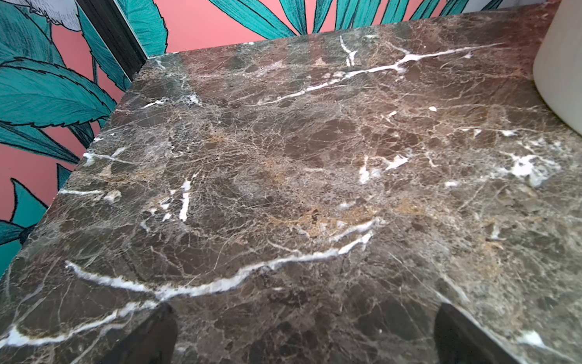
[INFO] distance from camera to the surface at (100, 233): 22 cm.
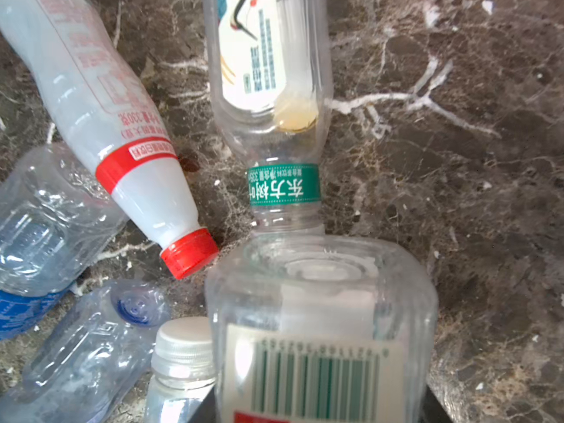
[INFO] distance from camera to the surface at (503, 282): 15 cm.
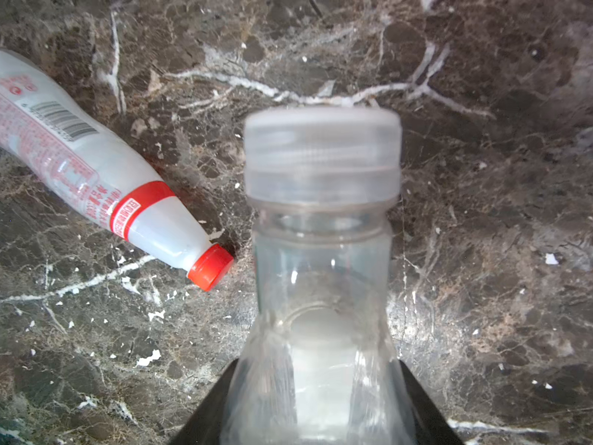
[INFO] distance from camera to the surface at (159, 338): 23 cm.
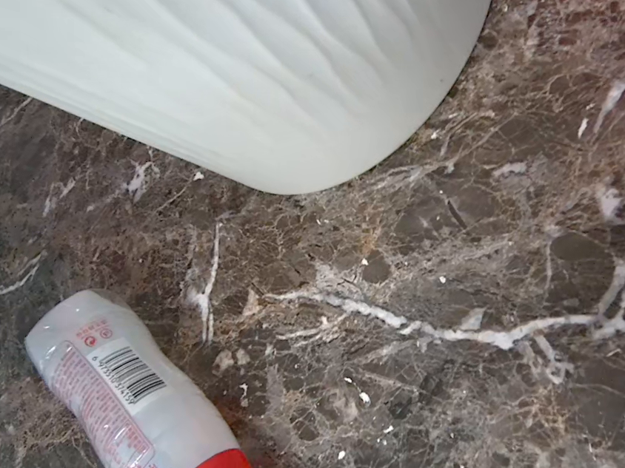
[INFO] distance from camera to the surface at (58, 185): 47 cm.
